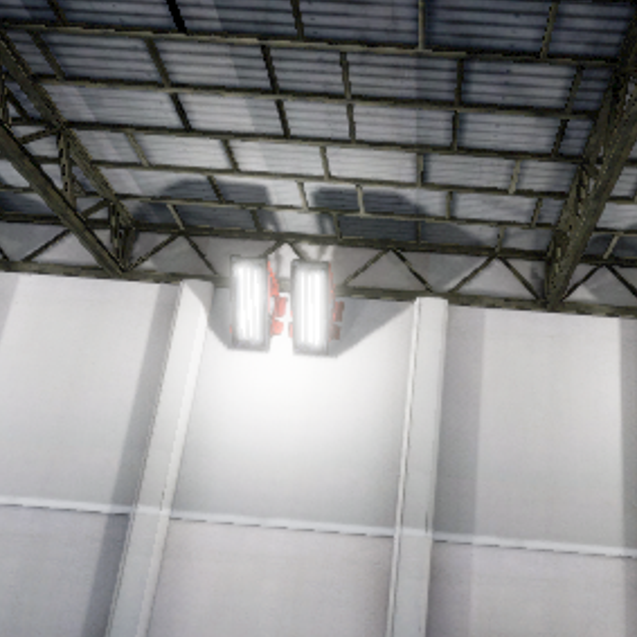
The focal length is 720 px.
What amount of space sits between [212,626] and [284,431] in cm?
312

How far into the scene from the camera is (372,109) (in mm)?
9792

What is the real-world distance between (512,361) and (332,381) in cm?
305

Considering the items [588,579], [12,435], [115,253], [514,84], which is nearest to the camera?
[514,84]

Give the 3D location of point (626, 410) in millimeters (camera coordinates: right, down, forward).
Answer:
(5108, 1539, 11237)

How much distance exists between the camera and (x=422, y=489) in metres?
11.0

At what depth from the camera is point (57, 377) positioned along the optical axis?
12.7m

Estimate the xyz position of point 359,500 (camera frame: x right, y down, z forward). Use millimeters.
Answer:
(695, 2908, 11248)

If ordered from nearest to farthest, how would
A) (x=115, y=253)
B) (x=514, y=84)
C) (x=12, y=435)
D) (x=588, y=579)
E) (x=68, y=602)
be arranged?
1. (x=514, y=84)
2. (x=588, y=579)
3. (x=68, y=602)
4. (x=12, y=435)
5. (x=115, y=253)

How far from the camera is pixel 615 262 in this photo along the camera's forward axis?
40.3ft

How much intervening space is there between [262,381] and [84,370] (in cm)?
302

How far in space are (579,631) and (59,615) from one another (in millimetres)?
7775

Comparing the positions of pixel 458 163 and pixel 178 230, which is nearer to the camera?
pixel 458 163

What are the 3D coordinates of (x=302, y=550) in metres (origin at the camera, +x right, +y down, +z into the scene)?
(-0.18, 3.61, 11.07)

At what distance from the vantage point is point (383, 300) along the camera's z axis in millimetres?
12551

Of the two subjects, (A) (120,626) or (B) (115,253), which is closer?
(A) (120,626)

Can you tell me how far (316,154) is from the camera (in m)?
10.9

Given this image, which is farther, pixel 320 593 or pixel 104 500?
pixel 104 500

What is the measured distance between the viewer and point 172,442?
11779mm

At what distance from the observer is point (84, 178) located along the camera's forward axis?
497 inches

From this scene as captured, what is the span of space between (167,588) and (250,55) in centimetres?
772

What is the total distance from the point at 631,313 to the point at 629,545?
3.92m

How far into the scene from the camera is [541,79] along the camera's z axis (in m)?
8.75
